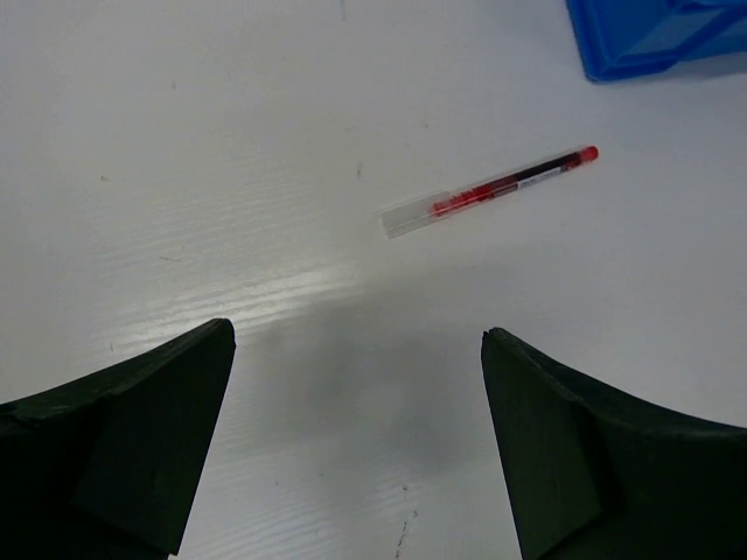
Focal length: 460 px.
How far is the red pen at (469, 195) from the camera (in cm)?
28.6
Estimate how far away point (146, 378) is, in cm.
9.6
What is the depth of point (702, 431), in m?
0.063
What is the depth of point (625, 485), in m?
0.066
